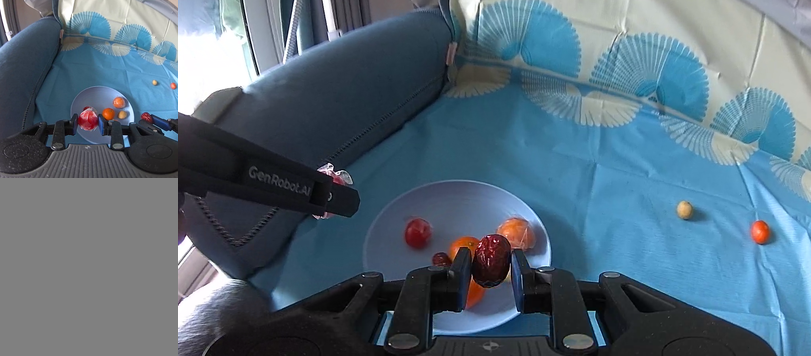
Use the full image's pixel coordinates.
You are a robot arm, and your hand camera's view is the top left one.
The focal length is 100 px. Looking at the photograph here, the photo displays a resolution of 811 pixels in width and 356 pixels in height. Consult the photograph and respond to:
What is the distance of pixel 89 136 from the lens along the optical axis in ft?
0.836

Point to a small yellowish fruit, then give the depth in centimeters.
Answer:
[123, 115], 29.9 centimeters

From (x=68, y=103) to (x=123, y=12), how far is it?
57.1 centimetres

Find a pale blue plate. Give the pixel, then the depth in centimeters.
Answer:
(99, 93), 35.0 centimeters

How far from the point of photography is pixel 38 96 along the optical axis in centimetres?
31.6

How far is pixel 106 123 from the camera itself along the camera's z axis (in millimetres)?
110

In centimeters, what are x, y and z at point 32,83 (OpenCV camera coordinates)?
(-17.7, -1.8, 28.3)

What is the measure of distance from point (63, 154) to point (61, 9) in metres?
0.652

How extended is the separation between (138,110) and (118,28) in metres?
0.470

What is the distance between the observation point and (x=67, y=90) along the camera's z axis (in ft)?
1.179

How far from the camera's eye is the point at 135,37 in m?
0.542

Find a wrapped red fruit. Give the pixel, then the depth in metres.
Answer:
(87, 121), 0.136 metres

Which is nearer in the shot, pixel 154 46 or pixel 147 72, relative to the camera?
pixel 147 72

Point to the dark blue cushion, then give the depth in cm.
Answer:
(16, 71), 22.1 cm

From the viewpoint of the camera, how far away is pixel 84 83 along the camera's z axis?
389mm

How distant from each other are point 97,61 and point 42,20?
1.302 feet

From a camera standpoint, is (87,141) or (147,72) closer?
(87,141)

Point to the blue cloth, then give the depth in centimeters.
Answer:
(91, 71), 43.5 centimeters

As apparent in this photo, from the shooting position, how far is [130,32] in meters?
0.522

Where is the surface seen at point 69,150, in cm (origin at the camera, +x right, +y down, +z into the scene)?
(-1.2, 3.8, 5.4)

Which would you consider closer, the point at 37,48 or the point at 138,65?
the point at 37,48

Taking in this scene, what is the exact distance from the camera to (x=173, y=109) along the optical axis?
0.351m
